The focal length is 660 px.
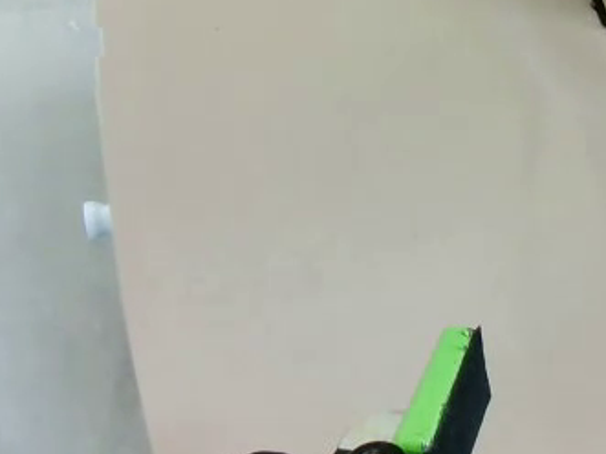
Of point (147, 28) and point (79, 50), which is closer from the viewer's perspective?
point (147, 28)

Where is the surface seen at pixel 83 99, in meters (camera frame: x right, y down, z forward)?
(-0.408, -0.226, 1.157)

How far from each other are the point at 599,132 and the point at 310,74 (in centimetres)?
25.8

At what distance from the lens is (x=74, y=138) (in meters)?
1.127

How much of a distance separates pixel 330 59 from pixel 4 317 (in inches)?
31.11

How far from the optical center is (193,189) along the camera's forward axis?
0.402 m

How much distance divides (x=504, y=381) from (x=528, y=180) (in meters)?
0.157

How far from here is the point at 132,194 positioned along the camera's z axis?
0.382m

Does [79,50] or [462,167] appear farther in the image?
[79,50]

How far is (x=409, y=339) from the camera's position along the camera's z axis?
0.422m

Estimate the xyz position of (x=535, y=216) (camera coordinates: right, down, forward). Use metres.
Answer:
(0.175, -0.006, 0.478)

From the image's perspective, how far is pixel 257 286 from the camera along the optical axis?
400 millimetres

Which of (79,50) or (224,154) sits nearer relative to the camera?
(224,154)

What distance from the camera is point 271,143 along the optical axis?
43.3 cm

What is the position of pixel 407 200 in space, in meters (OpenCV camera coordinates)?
(0.071, -0.018, 0.449)

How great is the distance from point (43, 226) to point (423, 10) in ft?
2.632

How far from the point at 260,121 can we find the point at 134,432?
30.16 inches

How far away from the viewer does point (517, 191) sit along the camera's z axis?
0.478m

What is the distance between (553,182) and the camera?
491 millimetres

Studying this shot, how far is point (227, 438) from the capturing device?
14.14 inches

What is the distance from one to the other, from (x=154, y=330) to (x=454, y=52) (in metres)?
0.312
